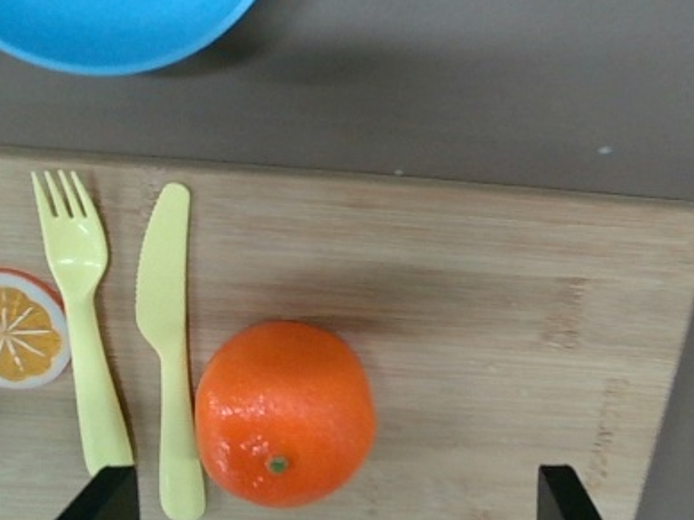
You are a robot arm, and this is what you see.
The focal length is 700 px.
What's the z-distance of pixel (324,301) from the camera? Answer: 30.9 centimeters or so.
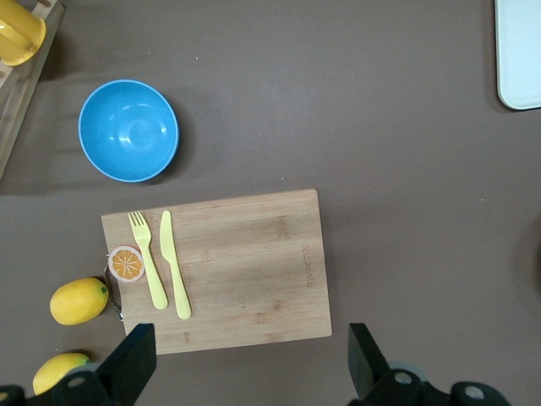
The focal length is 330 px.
What's the z-distance of pixel (294,81) from the camera? Answer: 47.7 centimeters or so.
